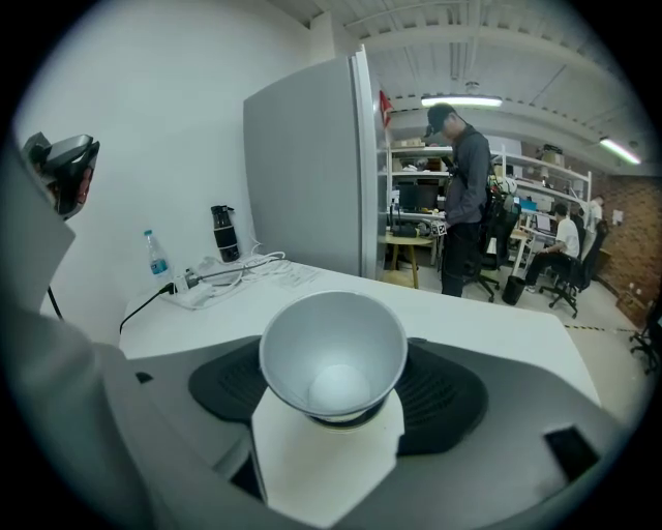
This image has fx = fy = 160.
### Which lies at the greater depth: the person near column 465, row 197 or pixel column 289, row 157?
the person near column 465, row 197

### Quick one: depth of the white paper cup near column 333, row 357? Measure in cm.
approximately 10.3 centimetres

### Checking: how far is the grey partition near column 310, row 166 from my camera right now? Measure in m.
approximately 0.489 metres

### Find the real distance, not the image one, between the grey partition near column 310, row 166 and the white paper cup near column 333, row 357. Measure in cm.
approximately 56.0 centimetres

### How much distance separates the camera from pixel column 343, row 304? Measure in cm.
approximately 9.7 centimetres

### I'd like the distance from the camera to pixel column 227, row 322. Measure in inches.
approximately 11.7 inches

